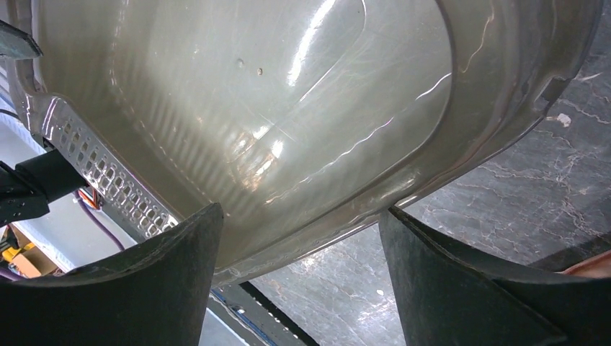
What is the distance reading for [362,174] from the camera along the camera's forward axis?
0.222 m

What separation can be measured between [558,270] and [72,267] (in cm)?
94.0

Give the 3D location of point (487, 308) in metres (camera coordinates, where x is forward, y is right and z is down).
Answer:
(0.062, 0.037, 0.027)

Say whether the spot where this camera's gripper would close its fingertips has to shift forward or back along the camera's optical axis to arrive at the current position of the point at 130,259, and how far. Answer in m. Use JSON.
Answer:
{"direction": "back", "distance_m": 0.065}

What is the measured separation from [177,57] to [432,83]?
8.18 inches

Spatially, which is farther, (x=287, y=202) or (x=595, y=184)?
(x=287, y=202)

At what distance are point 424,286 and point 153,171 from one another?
248 mm

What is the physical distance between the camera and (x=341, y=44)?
198 millimetres

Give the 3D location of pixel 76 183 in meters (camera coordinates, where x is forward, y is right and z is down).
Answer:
(0.428, -0.318, 0.013)

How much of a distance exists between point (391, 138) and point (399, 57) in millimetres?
51

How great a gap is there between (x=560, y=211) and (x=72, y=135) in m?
0.362

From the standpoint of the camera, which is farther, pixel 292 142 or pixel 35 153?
pixel 35 153

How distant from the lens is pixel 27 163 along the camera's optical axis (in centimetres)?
39.6

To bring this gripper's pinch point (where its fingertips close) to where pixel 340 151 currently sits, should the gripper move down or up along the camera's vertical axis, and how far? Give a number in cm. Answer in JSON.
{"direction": "up", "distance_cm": 3.4}

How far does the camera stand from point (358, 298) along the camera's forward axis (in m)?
0.315

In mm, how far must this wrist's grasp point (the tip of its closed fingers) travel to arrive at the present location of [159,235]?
65

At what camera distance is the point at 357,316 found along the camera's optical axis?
330 mm

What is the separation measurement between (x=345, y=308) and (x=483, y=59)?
28.5 centimetres

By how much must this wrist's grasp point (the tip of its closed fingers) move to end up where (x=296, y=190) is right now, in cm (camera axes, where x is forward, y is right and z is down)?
(11.5, -0.4, -0.3)

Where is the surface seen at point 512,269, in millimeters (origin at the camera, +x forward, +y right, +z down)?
(73, 49, 23)

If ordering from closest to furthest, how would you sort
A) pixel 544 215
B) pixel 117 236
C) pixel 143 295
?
pixel 143 295, pixel 544 215, pixel 117 236

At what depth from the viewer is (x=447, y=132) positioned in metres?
0.132

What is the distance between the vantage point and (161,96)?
287 mm

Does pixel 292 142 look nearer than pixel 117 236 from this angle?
Yes

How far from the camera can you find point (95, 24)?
0.253m

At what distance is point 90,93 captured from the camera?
27.0 cm

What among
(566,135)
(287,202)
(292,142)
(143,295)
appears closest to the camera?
(143,295)
